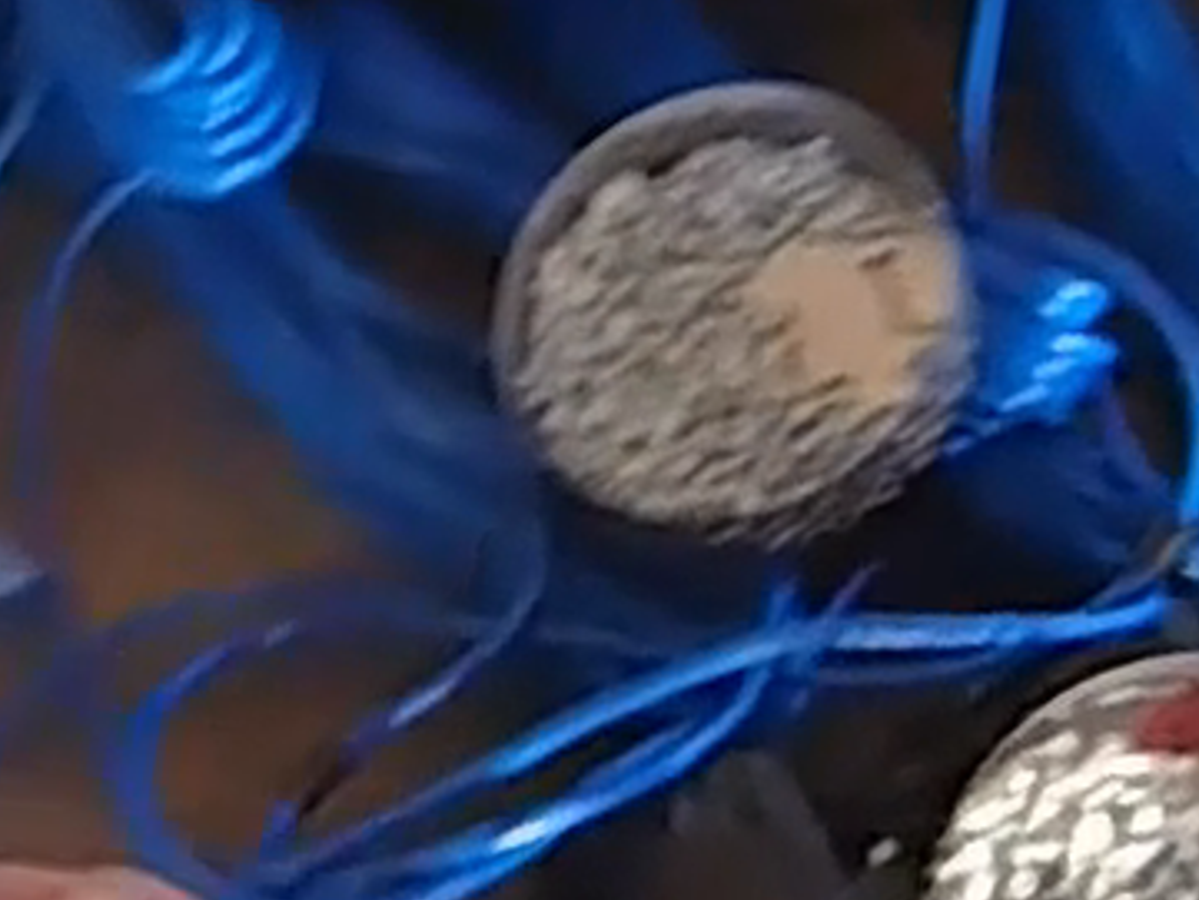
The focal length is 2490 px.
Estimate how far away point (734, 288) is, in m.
0.719
